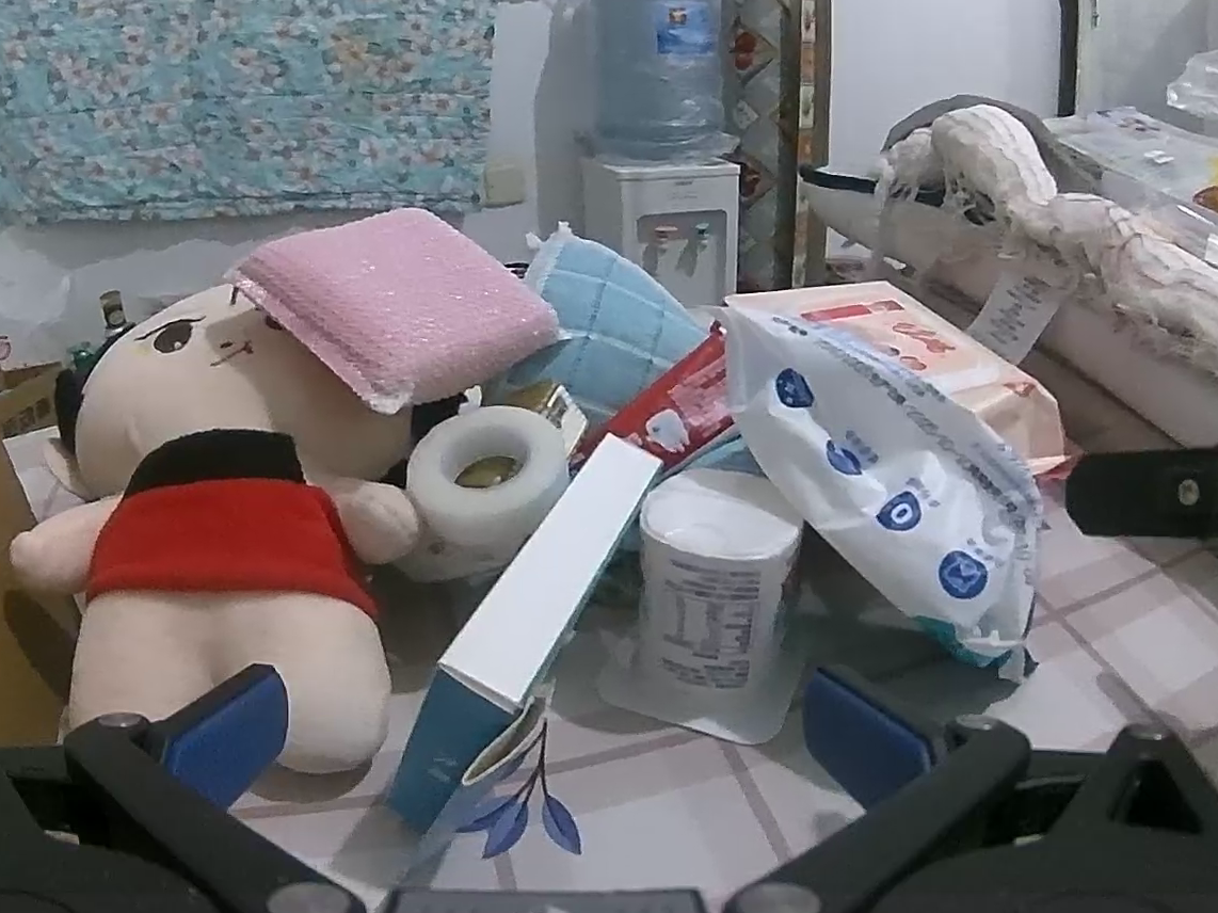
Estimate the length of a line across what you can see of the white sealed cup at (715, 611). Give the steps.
True span ≈ 7.4 cm
Edges: (688, 724), (750, 473)
Span in the image = √((750 - 688)² + (724 - 473)²) = 259 px
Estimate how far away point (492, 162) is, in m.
1.646
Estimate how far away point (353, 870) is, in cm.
19.1
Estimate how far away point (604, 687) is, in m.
0.240
